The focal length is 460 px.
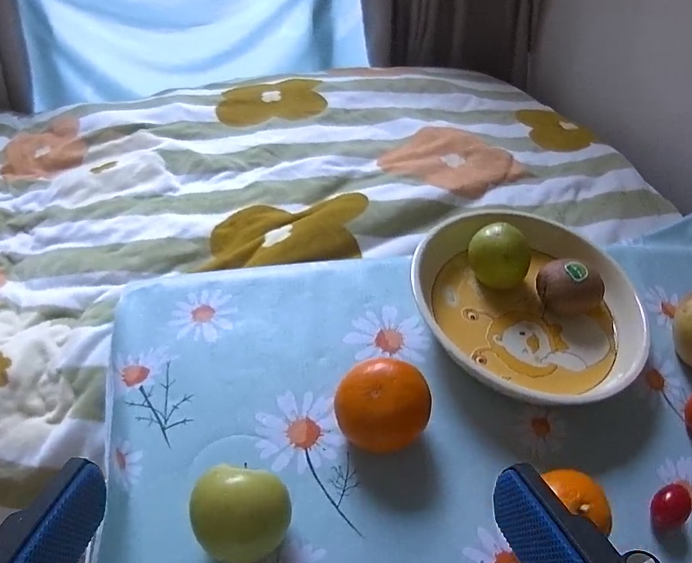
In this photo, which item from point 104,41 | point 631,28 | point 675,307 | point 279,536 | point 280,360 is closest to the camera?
point 279,536

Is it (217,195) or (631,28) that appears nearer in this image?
(217,195)

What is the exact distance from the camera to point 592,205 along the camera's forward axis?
30.66 inches

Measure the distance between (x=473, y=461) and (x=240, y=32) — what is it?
1463 millimetres

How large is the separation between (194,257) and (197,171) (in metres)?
0.245

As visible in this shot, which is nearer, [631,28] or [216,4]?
[631,28]

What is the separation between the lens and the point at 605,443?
27.4cm

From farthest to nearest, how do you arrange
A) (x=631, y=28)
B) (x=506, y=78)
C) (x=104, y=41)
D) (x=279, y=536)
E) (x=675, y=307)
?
(x=506, y=78)
(x=104, y=41)
(x=631, y=28)
(x=675, y=307)
(x=279, y=536)

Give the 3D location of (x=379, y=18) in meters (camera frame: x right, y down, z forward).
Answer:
(0.122, -0.844, 1.311)

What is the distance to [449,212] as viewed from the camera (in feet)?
2.468

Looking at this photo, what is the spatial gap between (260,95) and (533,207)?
0.681 m

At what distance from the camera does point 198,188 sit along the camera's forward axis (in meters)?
0.815

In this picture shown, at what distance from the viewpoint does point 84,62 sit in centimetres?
120.7

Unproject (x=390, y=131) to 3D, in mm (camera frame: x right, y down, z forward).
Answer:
(99, -323, 962)

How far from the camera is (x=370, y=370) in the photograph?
263 millimetres

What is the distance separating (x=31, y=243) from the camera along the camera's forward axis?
718 mm

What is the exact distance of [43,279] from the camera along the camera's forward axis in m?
0.652

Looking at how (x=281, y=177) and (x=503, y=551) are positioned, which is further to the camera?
(x=281, y=177)

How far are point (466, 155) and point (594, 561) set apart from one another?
903 millimetres

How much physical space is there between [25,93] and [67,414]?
4.104 ft

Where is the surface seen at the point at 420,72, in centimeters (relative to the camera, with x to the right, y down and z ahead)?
(22.4, -60.9, 124.2)

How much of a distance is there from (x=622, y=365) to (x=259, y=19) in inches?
56.87

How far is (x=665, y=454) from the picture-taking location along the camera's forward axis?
265 millimetres
